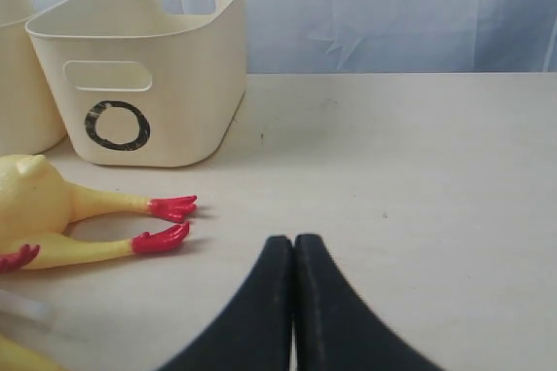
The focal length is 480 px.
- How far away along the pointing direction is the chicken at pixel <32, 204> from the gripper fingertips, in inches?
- about 8.9 in
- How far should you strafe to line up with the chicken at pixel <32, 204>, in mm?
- 193 mm left
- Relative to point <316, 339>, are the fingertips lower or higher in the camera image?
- higher
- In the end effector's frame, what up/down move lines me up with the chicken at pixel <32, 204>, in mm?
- 100 mm down
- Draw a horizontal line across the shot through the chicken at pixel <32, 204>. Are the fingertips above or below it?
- below
